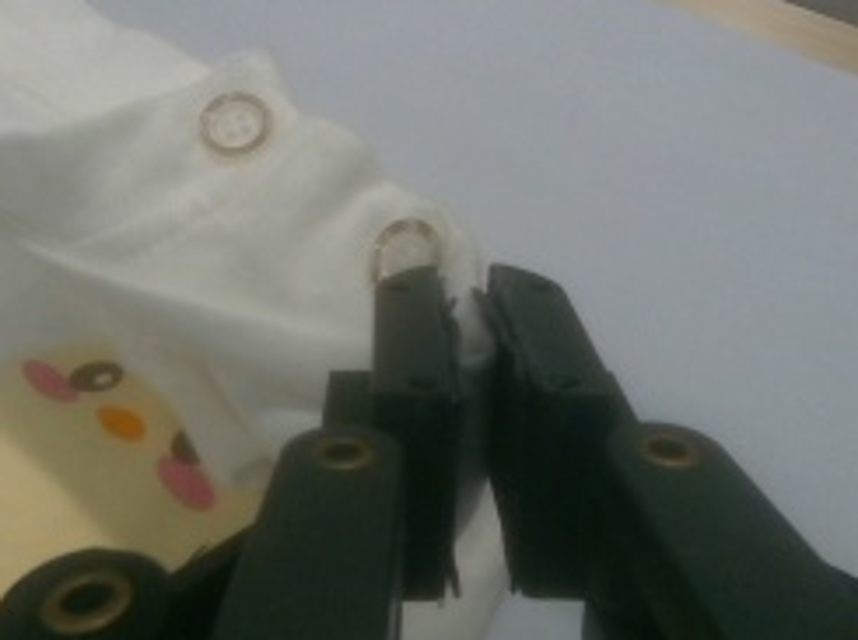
One of the snap buttons measures 1.1 cm across.
Along the camera's viewing axis, the snap buttons are 12.3 cm out.
